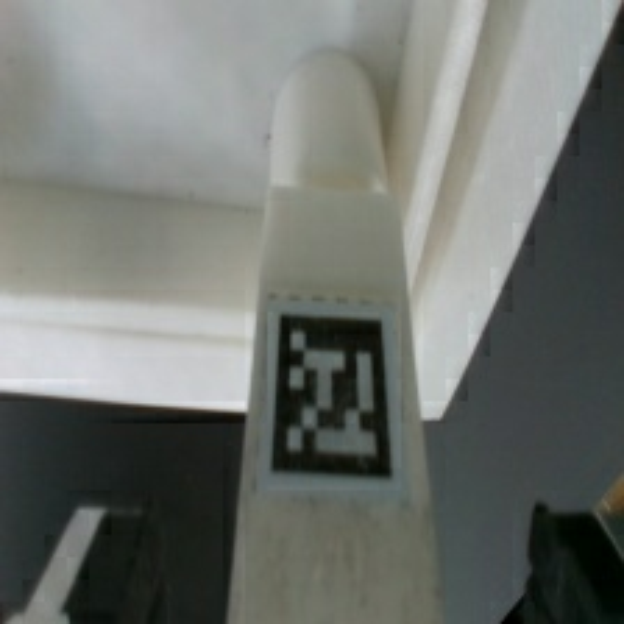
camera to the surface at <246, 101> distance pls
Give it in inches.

Approximately 5.1 in.

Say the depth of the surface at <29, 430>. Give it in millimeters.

Approximately 198 mm.

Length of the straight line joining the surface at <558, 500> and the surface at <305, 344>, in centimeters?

Approximately 23.5 cm.

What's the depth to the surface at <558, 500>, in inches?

Approximately 10.3 in.

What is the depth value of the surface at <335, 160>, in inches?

Approximately 4.4 in.

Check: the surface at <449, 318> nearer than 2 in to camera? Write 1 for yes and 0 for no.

0

